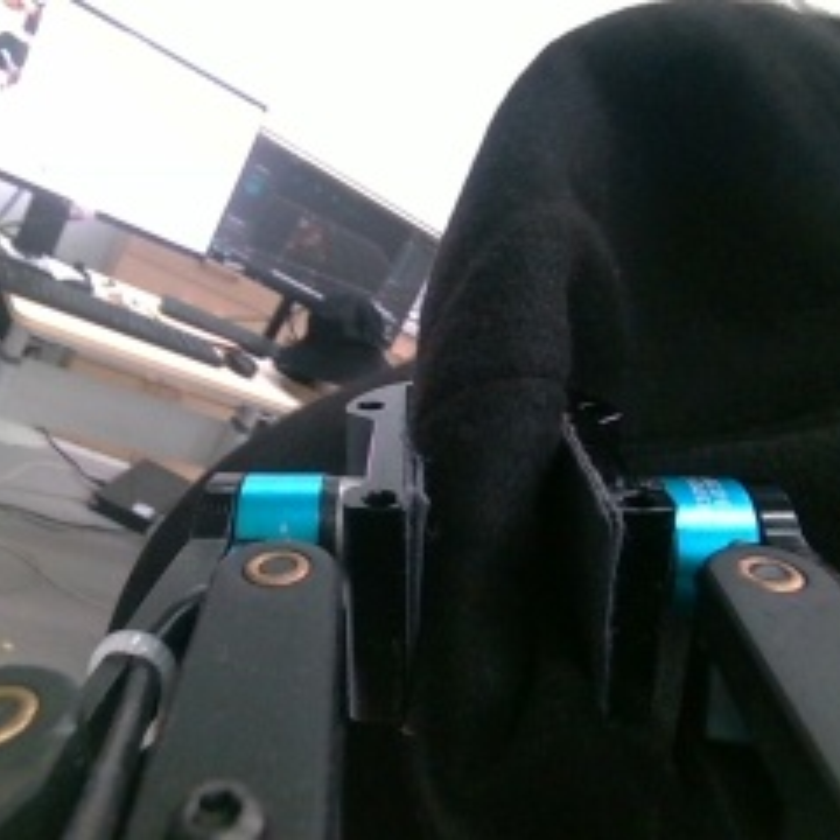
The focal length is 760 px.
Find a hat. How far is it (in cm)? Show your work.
Position in the image: (337, 355)
Edge pixels: (313, 383), (373, 305)
Apparent size = √((373 − 313)² + (383 − 305)²) = 98 px
True size ≈ 21.2 cm
Distance from the camera = focal length × true size ÷ apparent size = 760 × 21.2 ÷ 98 = 164.4 cm
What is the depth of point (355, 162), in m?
2.565
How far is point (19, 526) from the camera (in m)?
1.895
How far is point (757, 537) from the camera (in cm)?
7.8
